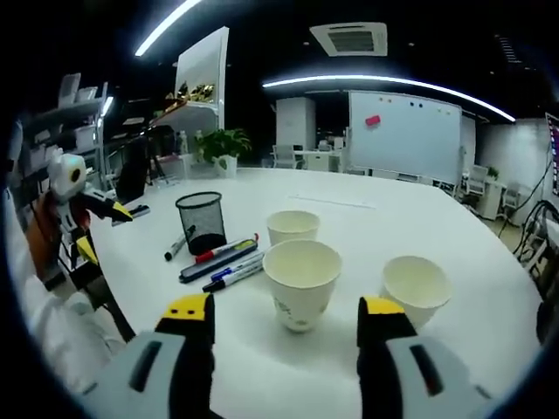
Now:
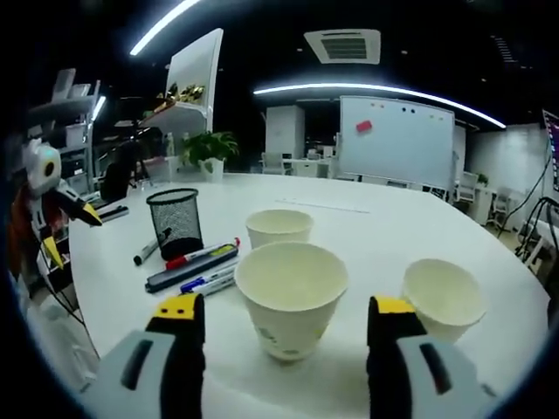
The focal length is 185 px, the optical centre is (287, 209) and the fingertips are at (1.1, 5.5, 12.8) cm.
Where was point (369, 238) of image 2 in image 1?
[372, 234]
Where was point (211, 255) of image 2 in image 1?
[235, 249]
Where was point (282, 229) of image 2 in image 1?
[295, 228]
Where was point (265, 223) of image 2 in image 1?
[281, 223]
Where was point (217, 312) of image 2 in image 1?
[243, 294]
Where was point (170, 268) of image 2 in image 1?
[200, 261]
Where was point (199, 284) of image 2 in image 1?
[227, 273]
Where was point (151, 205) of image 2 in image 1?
[180, 208]
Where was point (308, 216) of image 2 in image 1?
[316, 217]
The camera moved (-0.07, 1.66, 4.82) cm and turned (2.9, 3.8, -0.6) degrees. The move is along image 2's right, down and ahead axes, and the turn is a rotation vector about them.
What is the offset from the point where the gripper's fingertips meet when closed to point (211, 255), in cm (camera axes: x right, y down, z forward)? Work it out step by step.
Match in image 1: (235, 249)
Lens distortion: small
Without the rotation = (235, 249) rotated by (-2.9, -3.8, 0.6) degrees = (220, 259)
Disparity in x = 220 - 211 = 9 px, too small to triangulate
Depth by eye ~ 24.6 cm
Right of the camera ~ -11.0 cm
Down from the camera ~ 6.6 cm
From the fingertips = (right, down, depth) - fingertips = (-11.0, 6.6, 24.6) - (1.1, 5.5, 12.8) = (-12.1, 1.1, 11.8) cm
Between the fingers? no
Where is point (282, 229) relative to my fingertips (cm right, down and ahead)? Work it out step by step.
Match in image 1: (295, 228)
Lens distortion: small
Without the rotation = (295, 228) rotated by (-2.9, -3.8, 0.6) degrees = (282, 238)
Disparity in y = 238 - 229 = 9 px, too small to triangulate
Depth by eye ~ 22.1 cm
Right of the camera = (x - centre x) * depth / focal length = (282 - 287) * 22.1 / 185 = -0.6 cm
Down from the camera = (y - centre y) * depth / focal length = (229 - 209) * 22.1 / 185 = 2.4 cm
From the fingertips = (right, down, depth) - fingertips = (-0.6, 2.4, 22.1) - (1.1, 5.5, 12.8) = (-1.7, -3.1, 9.3) cm
Between the fingers? no
